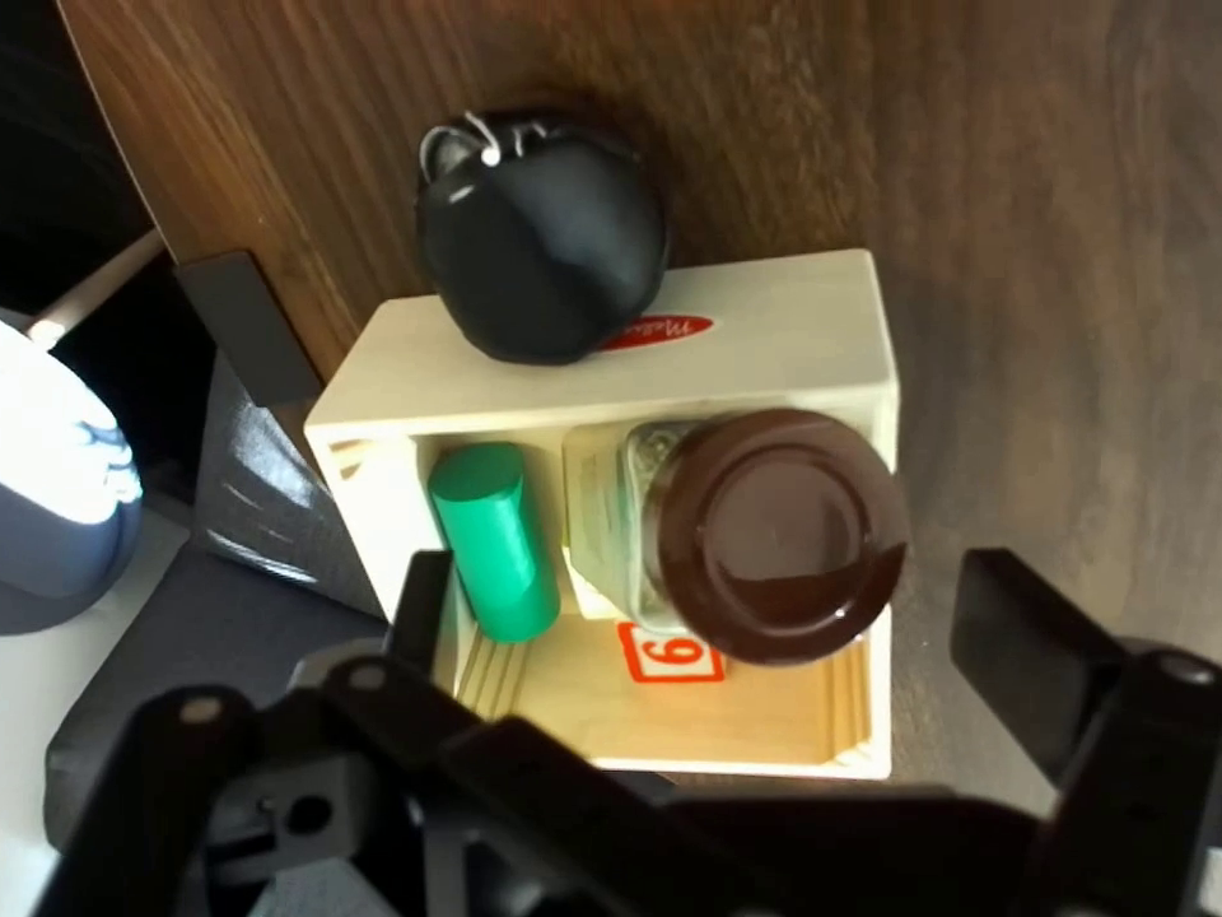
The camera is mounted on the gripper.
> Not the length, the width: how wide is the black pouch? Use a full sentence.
A grasp on the black pouch requires a jaw opening of about 5.4 cm.
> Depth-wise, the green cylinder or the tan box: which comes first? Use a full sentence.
Weighing the green cylinder against the tan box for camera distance, the nearer is the tan box.
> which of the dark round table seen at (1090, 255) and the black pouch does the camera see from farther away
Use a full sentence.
As for the dark round table and the black pouch, the farther away is the dark round table.
